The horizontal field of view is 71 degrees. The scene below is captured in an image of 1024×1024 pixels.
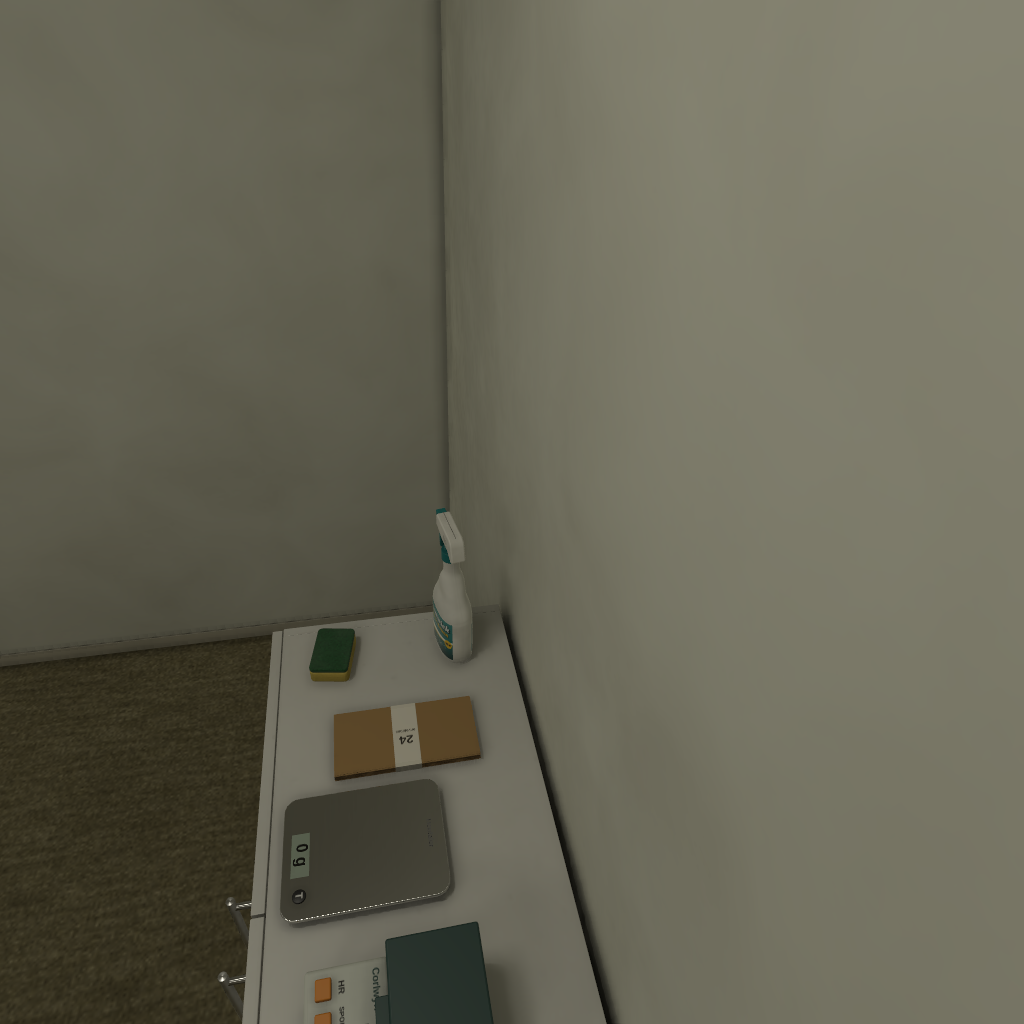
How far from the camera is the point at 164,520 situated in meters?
2.111

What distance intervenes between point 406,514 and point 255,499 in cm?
45.5

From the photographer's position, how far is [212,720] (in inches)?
86.31

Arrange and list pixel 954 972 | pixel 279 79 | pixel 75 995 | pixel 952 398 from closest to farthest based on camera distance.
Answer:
pixel 952 398, pixel 954 972, pixel 279 79, pixel 75 995

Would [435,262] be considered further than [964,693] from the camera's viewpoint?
Yes

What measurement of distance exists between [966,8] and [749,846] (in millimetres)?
455

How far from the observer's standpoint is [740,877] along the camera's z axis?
0.489m

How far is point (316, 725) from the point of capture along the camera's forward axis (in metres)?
1.151

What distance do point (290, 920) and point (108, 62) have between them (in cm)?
159.8

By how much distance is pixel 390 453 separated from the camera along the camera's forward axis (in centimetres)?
212.4

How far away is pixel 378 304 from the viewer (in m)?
1.839

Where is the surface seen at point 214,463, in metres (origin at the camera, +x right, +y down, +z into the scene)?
(-0.844, -0.138, 2.027)

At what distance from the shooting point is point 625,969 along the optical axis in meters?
0.790

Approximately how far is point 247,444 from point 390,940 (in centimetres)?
151.3

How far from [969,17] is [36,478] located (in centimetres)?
223.8

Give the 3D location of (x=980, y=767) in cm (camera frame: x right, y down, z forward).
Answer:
(18.1, 9.9, 27.6)

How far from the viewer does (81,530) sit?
207.5 cm

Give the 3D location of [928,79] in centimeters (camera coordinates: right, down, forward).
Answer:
(15.8, -16.4, 27.0)

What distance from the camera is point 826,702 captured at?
37.2 cm

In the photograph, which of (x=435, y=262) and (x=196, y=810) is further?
(x=196, y=810)

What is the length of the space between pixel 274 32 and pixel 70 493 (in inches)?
51.49

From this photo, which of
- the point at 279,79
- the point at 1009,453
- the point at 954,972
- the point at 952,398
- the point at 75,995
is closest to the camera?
the point at 1009,453

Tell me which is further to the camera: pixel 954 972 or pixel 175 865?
pixel 175 865
